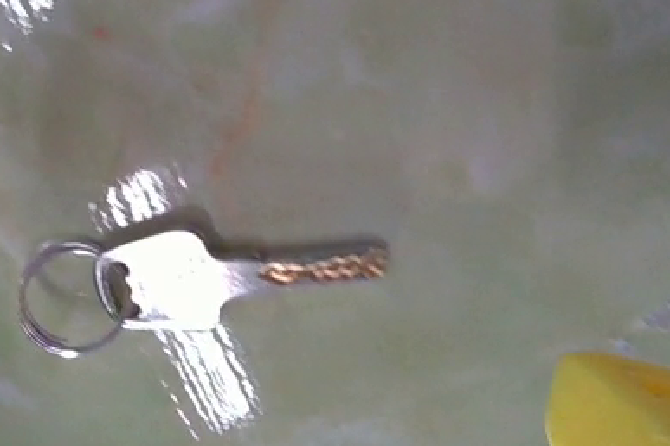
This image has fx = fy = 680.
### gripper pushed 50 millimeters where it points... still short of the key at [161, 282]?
no

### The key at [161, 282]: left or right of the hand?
left

